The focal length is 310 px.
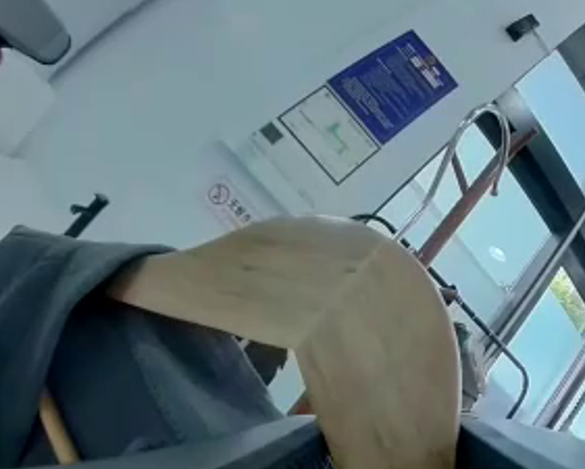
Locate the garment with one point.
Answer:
(21, 322)

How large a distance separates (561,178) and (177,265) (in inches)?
79.58

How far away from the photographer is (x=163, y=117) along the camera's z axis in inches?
40.50

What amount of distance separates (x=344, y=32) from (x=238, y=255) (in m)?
1.239

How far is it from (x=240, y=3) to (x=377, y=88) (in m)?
0.597

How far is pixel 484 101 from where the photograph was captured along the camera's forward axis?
42.83 inches

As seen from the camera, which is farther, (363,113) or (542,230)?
(542,230)

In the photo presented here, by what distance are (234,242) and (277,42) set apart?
1.163m

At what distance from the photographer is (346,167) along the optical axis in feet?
3.378

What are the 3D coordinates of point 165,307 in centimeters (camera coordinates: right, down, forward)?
(-4.7, 2.6, 11.7)

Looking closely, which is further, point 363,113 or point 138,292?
point 363,113

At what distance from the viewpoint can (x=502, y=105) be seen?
53.34 inches

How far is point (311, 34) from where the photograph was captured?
1.063m

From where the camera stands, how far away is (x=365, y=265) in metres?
0.085

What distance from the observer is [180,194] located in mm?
1036

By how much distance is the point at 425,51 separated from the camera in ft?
3.529

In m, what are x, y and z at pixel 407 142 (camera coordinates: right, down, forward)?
(0.390, -0.335, 1.049)

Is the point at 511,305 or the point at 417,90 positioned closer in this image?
the point at 417,90
